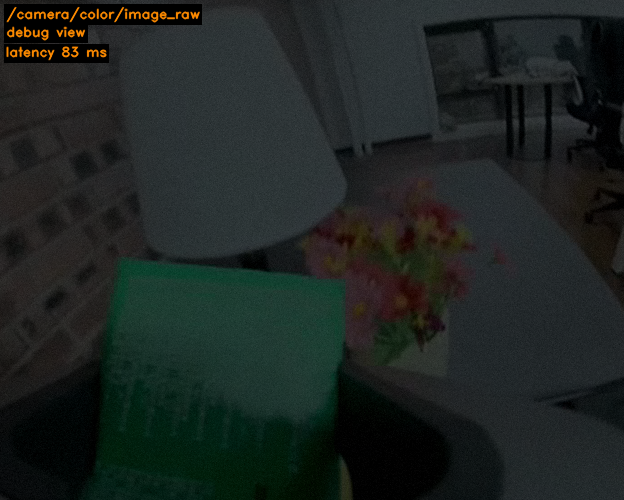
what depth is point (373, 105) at approximately 127.1 inches
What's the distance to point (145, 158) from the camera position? approximately 6.9 inches
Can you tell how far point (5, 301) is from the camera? approximately 8.9 inches
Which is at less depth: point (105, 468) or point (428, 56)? point (105, 468)
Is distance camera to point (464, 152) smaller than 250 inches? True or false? true
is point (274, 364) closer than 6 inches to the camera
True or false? true
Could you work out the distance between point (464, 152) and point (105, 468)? approximately 142.0 inches
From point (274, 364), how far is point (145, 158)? approximately 7.3 inches
